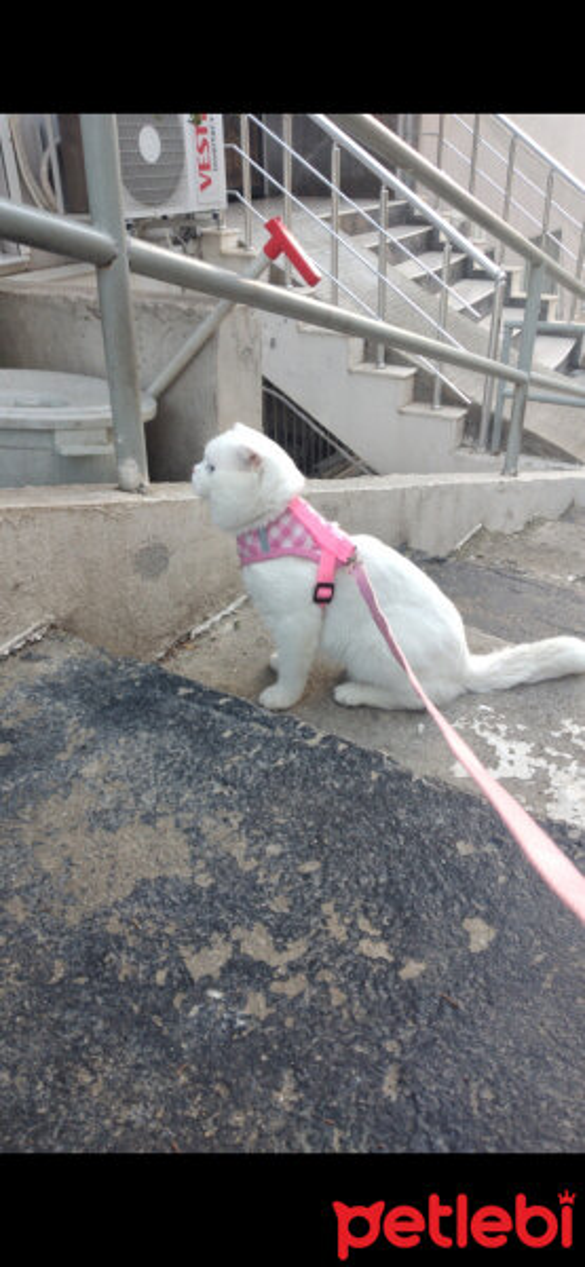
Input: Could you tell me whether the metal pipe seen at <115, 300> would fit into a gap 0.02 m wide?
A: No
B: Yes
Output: A
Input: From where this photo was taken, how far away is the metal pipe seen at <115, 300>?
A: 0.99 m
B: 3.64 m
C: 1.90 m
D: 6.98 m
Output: C
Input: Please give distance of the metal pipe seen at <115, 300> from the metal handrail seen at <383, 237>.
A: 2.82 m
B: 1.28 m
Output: A
